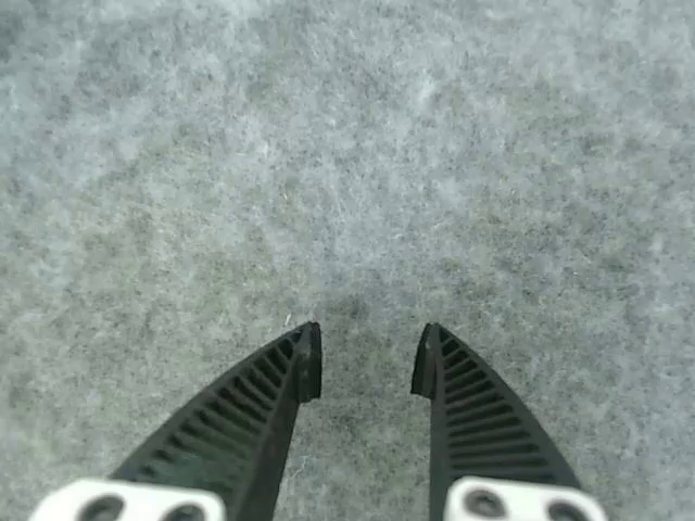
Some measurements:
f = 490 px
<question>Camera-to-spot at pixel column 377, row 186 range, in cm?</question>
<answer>Estimated at 15.5 cm.</answer>
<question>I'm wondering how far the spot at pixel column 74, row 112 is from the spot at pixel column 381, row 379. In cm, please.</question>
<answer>Straight line: 12.7 cm.</answer>
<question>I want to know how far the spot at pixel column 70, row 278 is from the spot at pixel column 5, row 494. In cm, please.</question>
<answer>They're about 6.5 cm apart.</answer>
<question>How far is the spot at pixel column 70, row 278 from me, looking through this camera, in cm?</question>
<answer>Depth: 15.0 cm.</answer>
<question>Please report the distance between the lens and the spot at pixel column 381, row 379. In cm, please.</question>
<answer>Roughly 15.5 cm.</answer>
